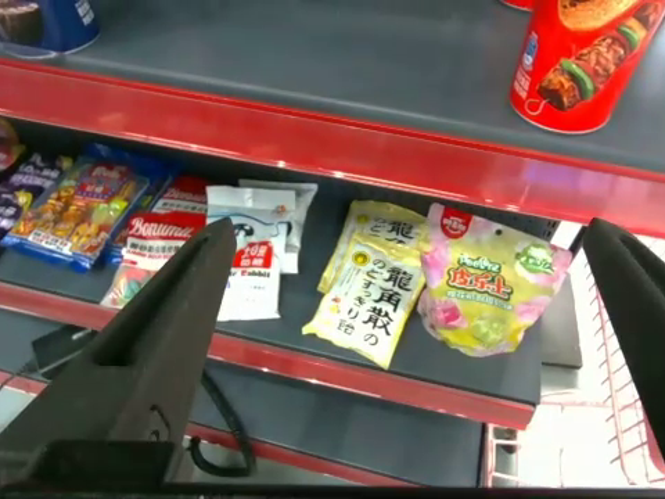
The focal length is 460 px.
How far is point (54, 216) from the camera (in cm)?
72.6
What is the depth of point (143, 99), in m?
0.311
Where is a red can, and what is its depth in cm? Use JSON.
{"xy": [590, 35], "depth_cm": 23.2}
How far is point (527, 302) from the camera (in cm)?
54.0
